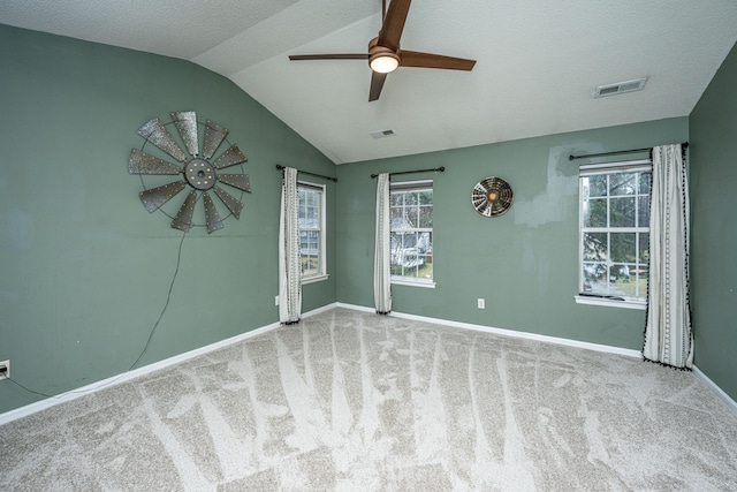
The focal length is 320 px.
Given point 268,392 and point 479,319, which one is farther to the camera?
point 479,319

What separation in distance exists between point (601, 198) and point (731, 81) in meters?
1.35

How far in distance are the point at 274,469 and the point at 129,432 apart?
1.07 metres

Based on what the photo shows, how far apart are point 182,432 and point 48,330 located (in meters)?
1.36

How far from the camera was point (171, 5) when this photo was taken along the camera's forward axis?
7.26 feet

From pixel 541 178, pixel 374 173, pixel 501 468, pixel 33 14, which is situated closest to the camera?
pixel 501 468

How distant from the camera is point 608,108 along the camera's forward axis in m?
3.09

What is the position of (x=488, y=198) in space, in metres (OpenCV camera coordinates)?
(1.51, -0.59, 3.95)

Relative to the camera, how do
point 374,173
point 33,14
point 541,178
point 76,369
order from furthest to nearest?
point 374,173
point 541,178
point 76,369
point 33,14

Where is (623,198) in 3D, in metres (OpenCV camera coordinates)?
(2.74, -0.51, 3.38)

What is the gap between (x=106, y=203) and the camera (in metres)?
2.61

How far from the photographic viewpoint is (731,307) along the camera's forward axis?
7.64 feet

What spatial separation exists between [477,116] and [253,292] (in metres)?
3.31

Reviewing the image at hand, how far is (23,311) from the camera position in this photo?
2.23 meters

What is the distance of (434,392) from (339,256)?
306 centimetres

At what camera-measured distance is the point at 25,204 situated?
2217mm

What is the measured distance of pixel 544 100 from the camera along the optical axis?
312 centimetres

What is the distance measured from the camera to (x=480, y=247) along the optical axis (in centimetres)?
406

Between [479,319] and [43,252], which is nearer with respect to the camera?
[43,252]

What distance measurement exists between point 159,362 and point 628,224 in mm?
4926

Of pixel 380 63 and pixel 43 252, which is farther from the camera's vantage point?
pixel 43 252

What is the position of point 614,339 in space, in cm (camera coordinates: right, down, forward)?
(260, 99, 333)

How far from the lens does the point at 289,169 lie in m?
4.13
